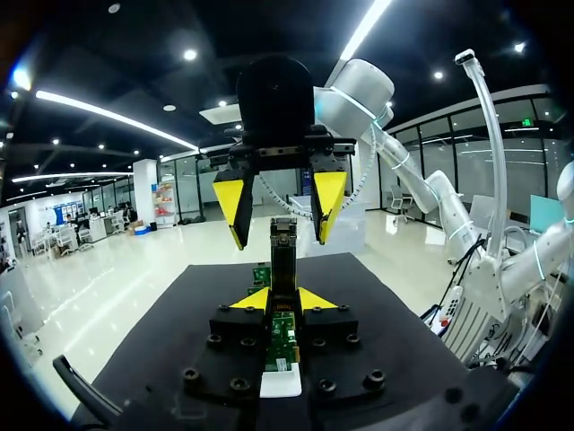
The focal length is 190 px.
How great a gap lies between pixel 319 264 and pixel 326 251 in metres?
1.767

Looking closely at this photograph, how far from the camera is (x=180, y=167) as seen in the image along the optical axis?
207.74 inches

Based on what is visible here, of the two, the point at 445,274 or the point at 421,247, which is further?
the point at 421,247

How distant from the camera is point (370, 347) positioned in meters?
0.271

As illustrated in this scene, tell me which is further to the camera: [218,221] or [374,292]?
[218,221]

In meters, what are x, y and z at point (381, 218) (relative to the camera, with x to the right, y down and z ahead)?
(2.486, 0.000, 4.646)

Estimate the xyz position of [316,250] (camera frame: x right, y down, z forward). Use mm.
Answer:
(345, 399, 2367)

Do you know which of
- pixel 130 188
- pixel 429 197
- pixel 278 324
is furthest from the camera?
pixel 130 188

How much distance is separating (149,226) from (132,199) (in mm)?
1392

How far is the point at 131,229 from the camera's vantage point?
4410 millimetres

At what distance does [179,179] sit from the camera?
529.5 centimetres

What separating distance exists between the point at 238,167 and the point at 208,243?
3.697 m

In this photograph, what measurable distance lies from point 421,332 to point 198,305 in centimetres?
55.1

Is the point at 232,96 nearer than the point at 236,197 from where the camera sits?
No

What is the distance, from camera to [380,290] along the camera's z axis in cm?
46.0

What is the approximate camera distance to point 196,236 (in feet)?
13.154

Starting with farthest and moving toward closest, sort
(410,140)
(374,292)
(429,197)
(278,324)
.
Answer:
(410,140), (429,197), (374,292), (278,324)

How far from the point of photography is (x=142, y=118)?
8.375 feet

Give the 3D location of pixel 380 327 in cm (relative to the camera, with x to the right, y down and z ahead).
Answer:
(19.6, 23.2, 32.0)

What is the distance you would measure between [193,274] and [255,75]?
0.692m

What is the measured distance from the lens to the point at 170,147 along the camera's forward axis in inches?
187.71

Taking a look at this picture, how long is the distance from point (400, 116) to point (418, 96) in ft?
3.724

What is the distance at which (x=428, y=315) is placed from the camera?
2.308 ft
